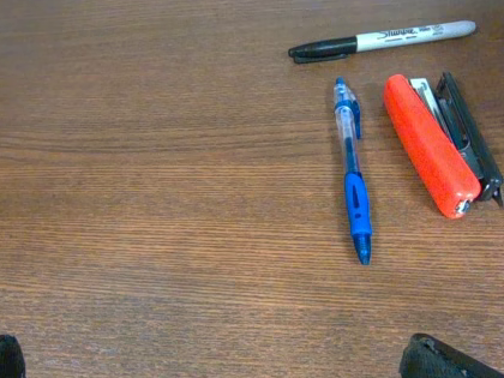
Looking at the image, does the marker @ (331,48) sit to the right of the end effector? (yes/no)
Yes.
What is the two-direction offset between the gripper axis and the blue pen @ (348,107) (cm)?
8.8 centimeters to the right / 2.3 centimeters up.
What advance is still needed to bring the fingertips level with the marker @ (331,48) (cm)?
25.1 centimeters.
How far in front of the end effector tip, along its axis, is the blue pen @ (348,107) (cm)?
19.5 centimeters.
